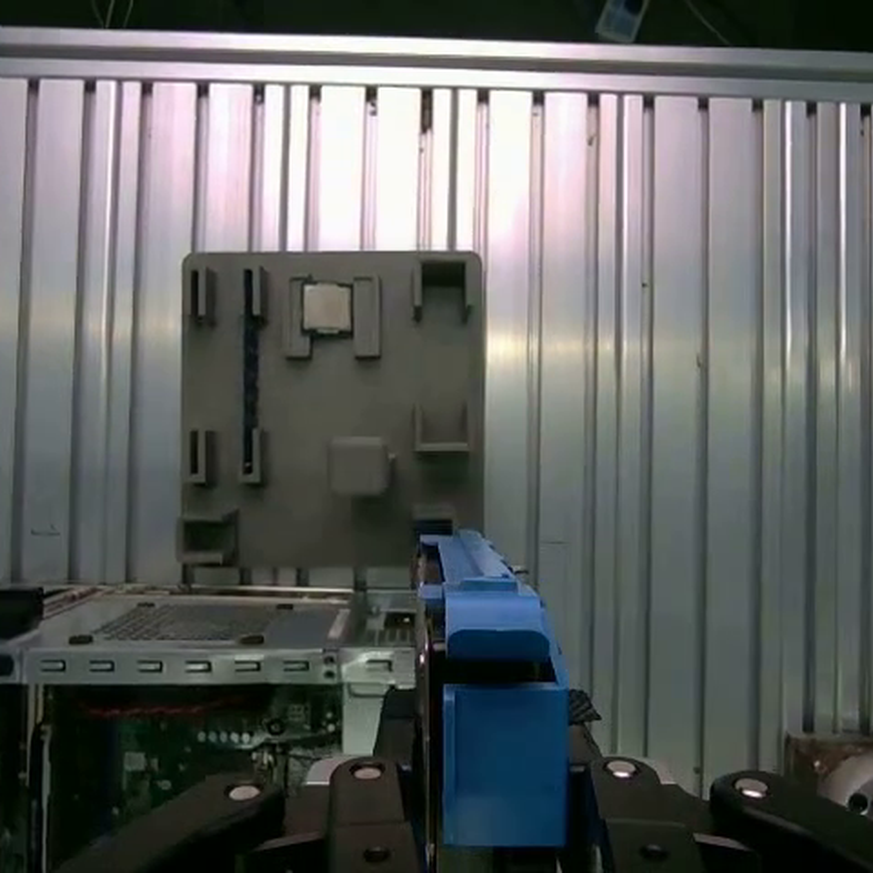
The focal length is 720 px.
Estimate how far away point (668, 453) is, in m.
0.511
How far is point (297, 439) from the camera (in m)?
0.497
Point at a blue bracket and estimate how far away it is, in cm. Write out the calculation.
Position in the image: (504, 728)
Opposite edges: (444, 695), (566, 683)
Apparent size = √((566 − 444)² + (695 − 683)²) = 123 px
Physical size ≈ 2.0 cm
Depth = focal length × physical size / apparent size = 720 × 2.0 / 123 = 11.7 cm
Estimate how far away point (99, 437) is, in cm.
50.2
